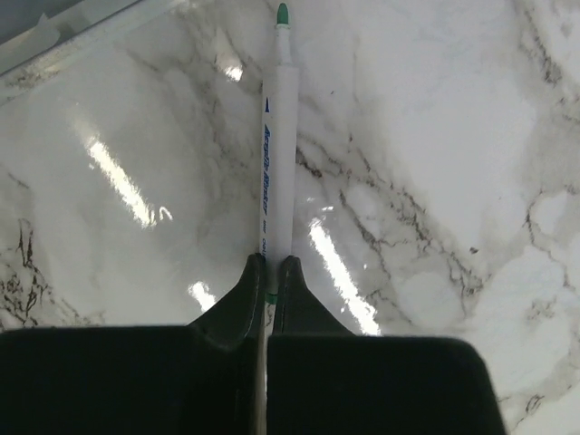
camera depth of the spot at x=475, y=197 (cm) = 15
viewer distance to the spot at x=201, y=286 (cm) = 15
depth reading for the green-tipped white pen at x=278, y=163 (cm) = 13
farther from viewpoint the spot at x=546, y=285 vs the spot at x=188, y=223 = spot at x=546, y=285
the spot at x=527, y=205 observed depth (cm) = 15
